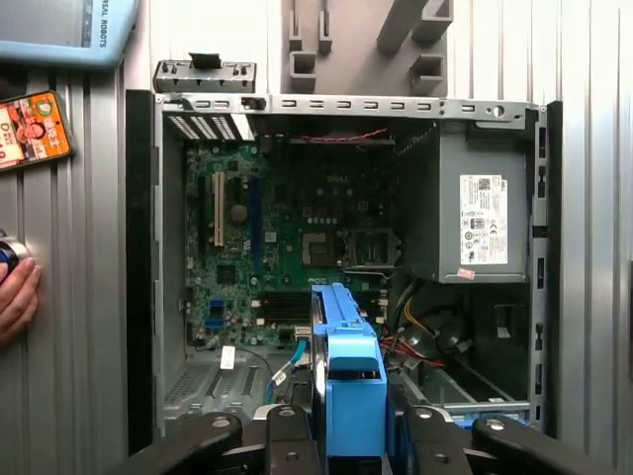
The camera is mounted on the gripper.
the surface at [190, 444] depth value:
0.09 m
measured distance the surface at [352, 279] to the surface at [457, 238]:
0.17 m
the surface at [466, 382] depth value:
0.40 m
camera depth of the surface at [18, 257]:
0.45 m
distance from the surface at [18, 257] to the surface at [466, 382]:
0.52 m
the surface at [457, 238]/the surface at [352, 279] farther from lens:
The surface at [352, 279]
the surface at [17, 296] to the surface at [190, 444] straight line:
0.46 m
